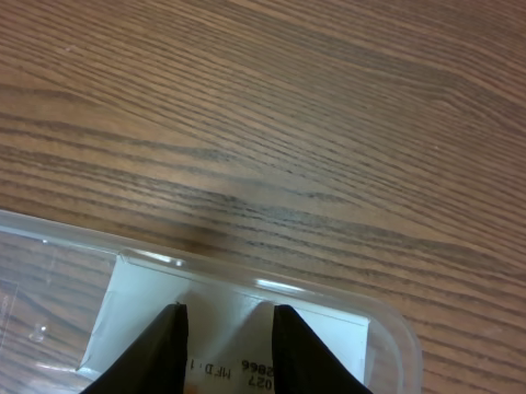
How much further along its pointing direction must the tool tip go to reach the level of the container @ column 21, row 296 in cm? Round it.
9 cm
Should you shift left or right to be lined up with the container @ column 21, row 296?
left
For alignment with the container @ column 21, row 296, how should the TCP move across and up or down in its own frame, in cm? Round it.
12 cm left, 7 cm down
